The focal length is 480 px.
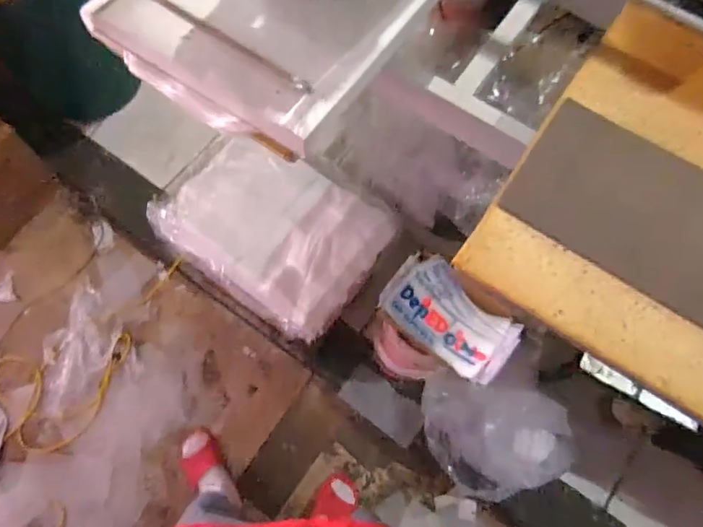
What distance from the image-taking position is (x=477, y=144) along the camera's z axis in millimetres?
1167

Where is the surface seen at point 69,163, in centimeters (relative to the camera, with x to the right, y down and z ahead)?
(-99.3, -35.2, 163.4)

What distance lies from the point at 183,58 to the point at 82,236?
1.171 metres

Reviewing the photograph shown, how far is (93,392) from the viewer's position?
1414mm

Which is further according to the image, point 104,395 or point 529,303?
point 104,395

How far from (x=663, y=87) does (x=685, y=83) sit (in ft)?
0.093

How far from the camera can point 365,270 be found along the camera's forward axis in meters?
1.058

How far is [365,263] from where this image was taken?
1.059 meters

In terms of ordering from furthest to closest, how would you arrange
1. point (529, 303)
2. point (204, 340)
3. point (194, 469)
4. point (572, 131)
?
point (204, 340), point (194, 469), point (572, 131), point (529, 303)

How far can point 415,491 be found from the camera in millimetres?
1376

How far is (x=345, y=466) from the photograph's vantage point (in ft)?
4.556

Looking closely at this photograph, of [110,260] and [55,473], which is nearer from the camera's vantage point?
[55,473]

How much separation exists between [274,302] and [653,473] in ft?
3.769

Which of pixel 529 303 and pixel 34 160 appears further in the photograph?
pixel 34 160

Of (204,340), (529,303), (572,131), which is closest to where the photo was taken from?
(529,303)

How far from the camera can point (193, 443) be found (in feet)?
4.355

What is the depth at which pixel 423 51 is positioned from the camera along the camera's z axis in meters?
1.308

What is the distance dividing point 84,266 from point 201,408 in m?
0.642

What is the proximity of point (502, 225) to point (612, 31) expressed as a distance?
1.403 ft

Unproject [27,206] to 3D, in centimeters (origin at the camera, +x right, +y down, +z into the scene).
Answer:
(-113.2, -19.7, 161.0)

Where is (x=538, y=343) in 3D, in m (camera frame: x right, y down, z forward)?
(0.507, 0.218, 1.332)

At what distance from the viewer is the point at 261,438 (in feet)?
4.749

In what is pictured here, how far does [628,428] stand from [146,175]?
5.591 ft
